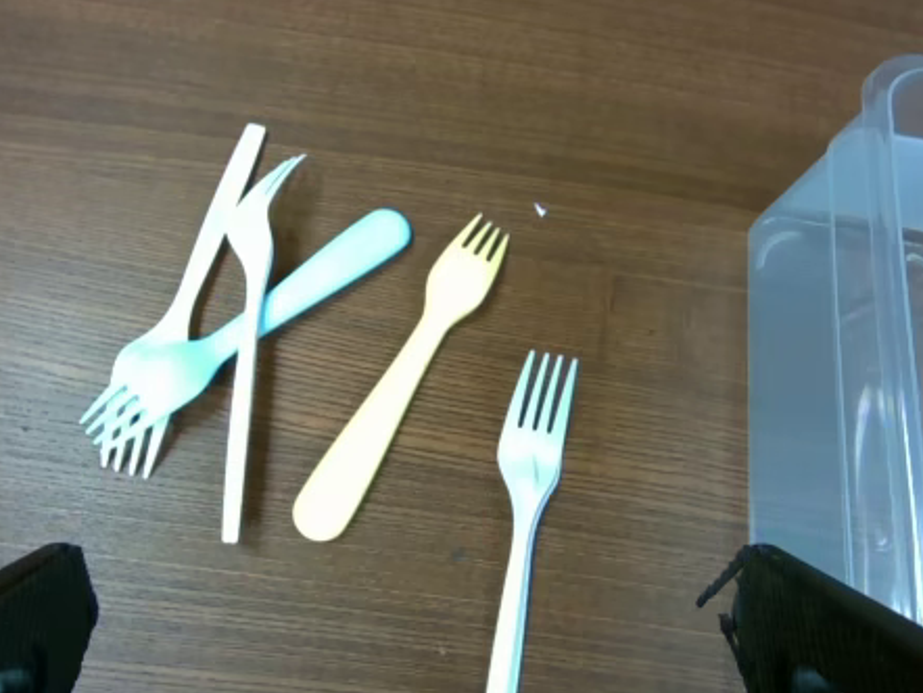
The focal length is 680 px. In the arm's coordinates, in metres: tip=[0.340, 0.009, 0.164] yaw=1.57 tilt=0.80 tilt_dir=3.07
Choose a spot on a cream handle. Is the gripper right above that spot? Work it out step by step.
Cream handle: pixel (328, 499)
Going straight down, the gripper lands at: (376, 579)
Offset right in the picture ≈ -0.020 m
Offset up in the picture ≈ 0.029 m
Picture right, in the arm's axes = (cos(yaw), sin(yaw)) = (cos(1.57), sin(1.57)) = (0.001, 1.000)
Picture up, in the arm's axes = (-sin(yaw), cos(yaw)) = (-1.000, 0.001)
Move = offset right * picture right + offset up * picture up = -0.020 * (0.001, 1.000) + 0.029 * (-1.000, 0.001) = (-0.029, -0.020) m
Target = tip + move = (0.340, 0.009) + (-0.029, -0.020) = (0.311, -0.011) m
Length of the move = sqrt((-0.029)^2 + (-0.020)^2) = 0.035 m
Lined up (within 0.02 m)? 0.035 >= 0.02, so no
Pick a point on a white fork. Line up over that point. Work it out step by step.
White fork: pixel (533, 433)
Going straight down, the gripper lands at: (376, 579)
Offset right in the picture ≈ 0.063 m
Offset up in the picture ≈ 0.058 m
Picture right, in the arm's axes = (cos(yaw), sin(yaw)) = (cos(1.57), sin(1.57)) = (0.001, 1.000)
Picture up, in the arm's axes = (-sin(yaw), cos(yaw)) = (-1.000, 0.001)
Move = offset right * picture right + offset up * picture up = 0.063 * (0.001, 1.000) + 0.058 * (-1.000, 0.001) = (-0.058, 0.063) m
Target = tip + move = (0.340, 0.009) + (-0.058, 0.063) = (0.282, 0.072) m
Length of the move = sqrt((-0.058)^2 + 0.063^2) = 0.086 m
Lined up to begin with (within 0.02 m)? 0.086 >= 0.02, so no
